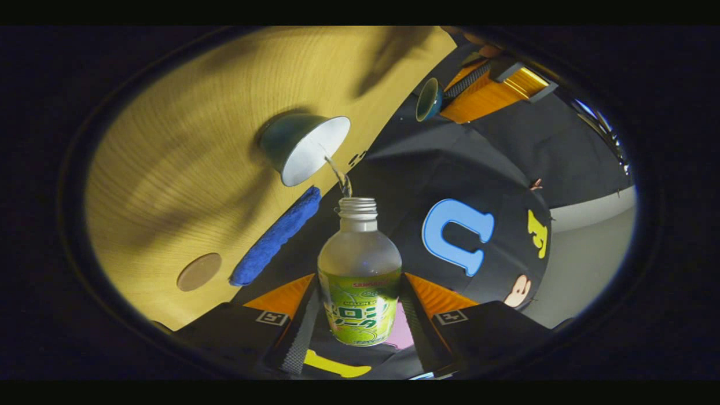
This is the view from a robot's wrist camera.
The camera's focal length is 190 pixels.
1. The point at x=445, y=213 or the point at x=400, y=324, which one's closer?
Of the point at x=400, y=324 and the point at x=445, y=213, the camera is closer to the point at x=400, y=324.
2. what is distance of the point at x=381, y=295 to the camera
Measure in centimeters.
Looking through the camera, the point at x=381, y=295 is about 10.5 centimetres away.
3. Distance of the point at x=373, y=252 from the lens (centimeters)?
The estimated depth of the point at x=373, y=252 from the camera is 10.8 centimetres.
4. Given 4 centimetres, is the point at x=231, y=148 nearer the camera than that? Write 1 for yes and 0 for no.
0
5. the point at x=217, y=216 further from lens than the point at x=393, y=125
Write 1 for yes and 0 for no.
0
